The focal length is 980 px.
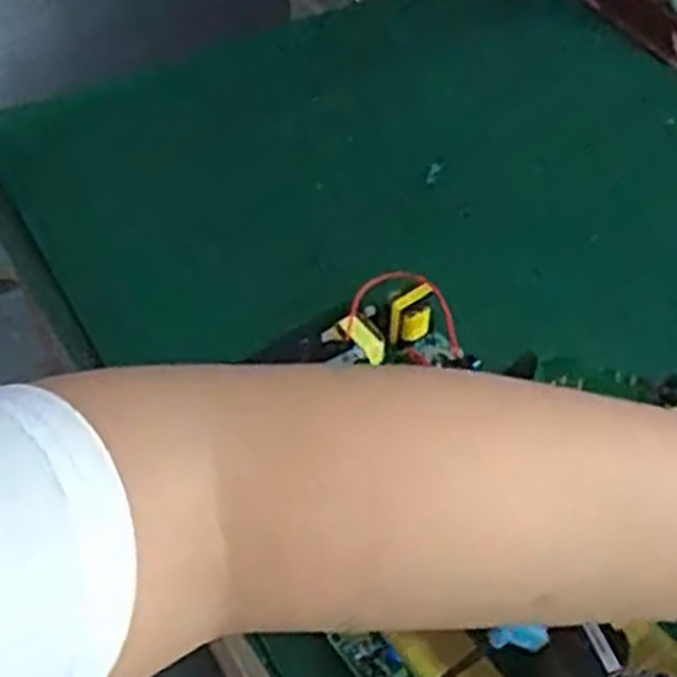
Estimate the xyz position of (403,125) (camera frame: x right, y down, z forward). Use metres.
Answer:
(0.040, -0.131, 0.604)

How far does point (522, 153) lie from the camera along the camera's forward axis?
1.957ft

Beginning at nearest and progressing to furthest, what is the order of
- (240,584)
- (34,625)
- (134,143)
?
(34,625)
(240,584)
(134,143)

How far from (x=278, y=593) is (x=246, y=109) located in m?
0.397

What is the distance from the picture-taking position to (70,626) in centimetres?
22.7

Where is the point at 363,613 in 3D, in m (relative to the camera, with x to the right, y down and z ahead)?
(0.008, 0.081, 0.289)

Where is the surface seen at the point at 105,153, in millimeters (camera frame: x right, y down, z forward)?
(-138, -110, 596)

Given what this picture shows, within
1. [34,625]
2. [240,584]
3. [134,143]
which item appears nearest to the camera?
[34,625]

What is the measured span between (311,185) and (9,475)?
15.72 inches

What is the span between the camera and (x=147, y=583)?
0.870ft

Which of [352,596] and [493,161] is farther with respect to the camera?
[493,161]

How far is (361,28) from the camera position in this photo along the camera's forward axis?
2.093 feet

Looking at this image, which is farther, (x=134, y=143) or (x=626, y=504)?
(x=134, y=143)

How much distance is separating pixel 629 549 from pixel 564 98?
402 mm

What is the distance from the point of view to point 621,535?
27.0 centimetres

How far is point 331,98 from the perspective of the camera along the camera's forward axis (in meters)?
0.616

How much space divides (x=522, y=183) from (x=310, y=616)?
1.251 feet

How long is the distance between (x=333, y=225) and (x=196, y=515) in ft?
1.235

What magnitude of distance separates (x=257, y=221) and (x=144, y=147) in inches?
3.14

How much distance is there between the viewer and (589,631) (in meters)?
0.348

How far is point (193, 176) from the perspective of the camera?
59.4cm

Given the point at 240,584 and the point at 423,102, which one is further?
the point at 423,102

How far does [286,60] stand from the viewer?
24.83 inches
